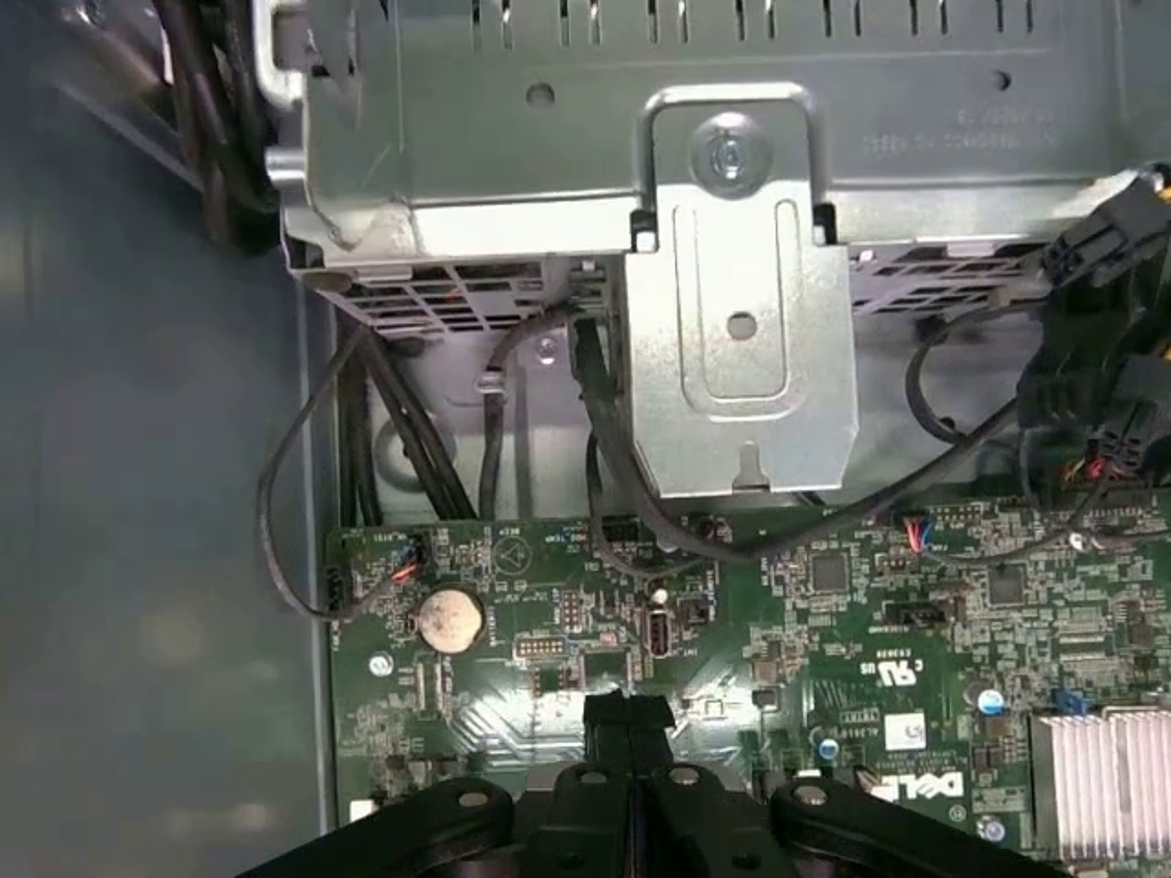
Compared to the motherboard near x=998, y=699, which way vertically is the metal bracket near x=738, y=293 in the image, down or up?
up
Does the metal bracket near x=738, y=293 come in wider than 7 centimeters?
no
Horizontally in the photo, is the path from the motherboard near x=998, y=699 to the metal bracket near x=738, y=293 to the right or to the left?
left
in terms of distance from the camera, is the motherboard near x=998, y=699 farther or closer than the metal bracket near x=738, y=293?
farther
